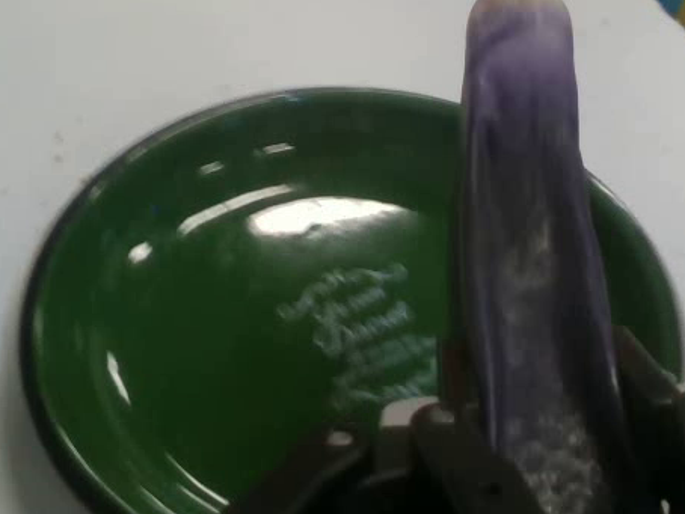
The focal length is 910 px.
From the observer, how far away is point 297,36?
1.540 ft

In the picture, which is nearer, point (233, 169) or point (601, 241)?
point (601, 241)

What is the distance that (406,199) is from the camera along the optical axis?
1.267ft

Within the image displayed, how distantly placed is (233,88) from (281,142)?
6.6cm

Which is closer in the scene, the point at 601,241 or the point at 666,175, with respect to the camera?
the point at 601,241

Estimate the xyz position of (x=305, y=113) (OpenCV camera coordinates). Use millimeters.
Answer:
(-16, -61, 386)

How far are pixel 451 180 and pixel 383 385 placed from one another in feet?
0.34

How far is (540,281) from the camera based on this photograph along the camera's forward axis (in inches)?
6.87

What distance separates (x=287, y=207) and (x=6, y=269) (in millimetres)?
110

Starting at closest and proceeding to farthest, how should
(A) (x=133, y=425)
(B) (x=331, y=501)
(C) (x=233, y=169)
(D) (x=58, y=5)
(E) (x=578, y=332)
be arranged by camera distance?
(B) (x=331, y=501), (E) (x=578, y=332), (A) (x=133, y=425), (C) (x=233, y=169), (D) (x=58, y=5)

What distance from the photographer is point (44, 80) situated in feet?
1.41

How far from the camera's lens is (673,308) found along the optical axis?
12.66 inches

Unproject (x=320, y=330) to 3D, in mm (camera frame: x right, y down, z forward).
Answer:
(-8, 28, 341)

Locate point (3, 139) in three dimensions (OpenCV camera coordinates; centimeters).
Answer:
(-14.6, -5.1, 40.1)

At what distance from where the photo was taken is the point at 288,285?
35.4 cm

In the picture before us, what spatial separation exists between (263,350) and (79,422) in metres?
0.07

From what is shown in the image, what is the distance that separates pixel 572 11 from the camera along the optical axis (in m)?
0.50

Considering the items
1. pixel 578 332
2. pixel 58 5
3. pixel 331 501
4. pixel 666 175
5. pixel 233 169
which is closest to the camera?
pixel 331 501

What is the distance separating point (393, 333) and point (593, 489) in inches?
7.16

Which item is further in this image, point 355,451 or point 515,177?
point 515,177

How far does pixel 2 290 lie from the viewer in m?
0.35

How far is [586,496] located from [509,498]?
0.06 m

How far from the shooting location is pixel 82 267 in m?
0.33
